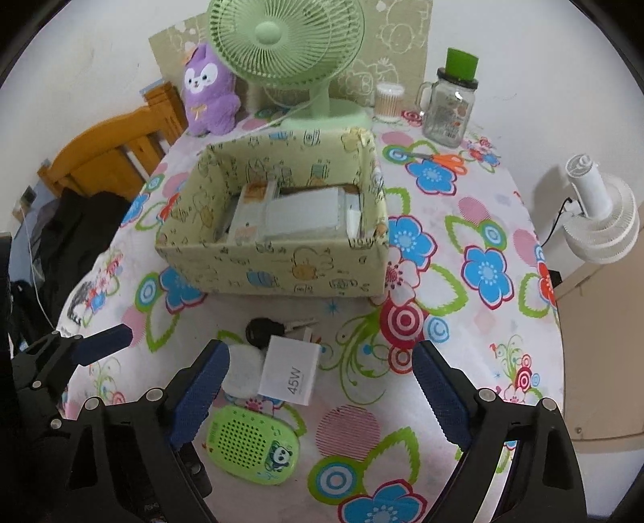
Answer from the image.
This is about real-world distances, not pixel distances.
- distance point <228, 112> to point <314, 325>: 453 mm
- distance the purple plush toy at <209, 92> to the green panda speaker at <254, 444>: 568 mm
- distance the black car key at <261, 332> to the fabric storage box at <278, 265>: 88 mm
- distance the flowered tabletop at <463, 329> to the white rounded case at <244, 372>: 226 mm
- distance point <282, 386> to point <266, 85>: 399 mm
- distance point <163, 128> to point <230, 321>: 574 mm
